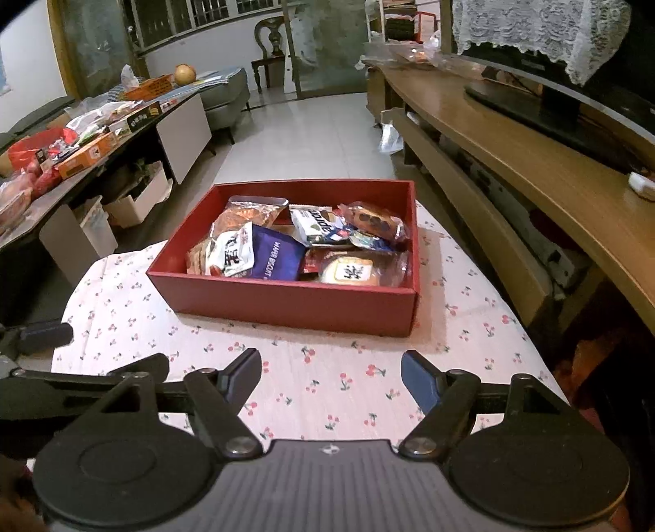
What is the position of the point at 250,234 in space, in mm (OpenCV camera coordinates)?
(-87, -55, 326)

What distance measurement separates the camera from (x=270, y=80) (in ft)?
9.184

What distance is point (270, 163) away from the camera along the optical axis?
4.260 feet

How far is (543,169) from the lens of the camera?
27.5 centimetres

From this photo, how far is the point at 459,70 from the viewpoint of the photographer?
736 millimetres

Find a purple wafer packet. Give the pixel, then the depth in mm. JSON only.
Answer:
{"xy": [276, 258], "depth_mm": 339}

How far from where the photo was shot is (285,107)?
207.5cm

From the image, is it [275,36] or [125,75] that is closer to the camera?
[125,75]

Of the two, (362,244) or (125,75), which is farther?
(125,75)

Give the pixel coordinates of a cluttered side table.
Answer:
[62,172]

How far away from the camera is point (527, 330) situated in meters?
0.286

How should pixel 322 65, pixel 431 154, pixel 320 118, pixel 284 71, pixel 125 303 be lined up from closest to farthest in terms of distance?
pixel 125 303 → pixel 431 154 → pixel 320 118 → pixel 322 65 → pixel 284 71

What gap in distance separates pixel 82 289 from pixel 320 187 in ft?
1.350

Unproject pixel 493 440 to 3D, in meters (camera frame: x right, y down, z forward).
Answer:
(0.035, 0.033, 0.053)

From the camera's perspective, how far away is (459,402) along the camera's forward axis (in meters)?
0.073

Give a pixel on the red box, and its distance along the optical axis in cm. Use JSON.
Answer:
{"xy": [287, 305], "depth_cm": 28.4}

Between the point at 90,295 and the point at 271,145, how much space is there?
1.330m

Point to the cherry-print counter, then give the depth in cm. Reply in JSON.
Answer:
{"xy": [328, 389], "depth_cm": 26.5}

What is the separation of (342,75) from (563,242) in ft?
8.627

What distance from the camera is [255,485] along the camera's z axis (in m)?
0.044

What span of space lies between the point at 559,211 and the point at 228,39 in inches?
153.60
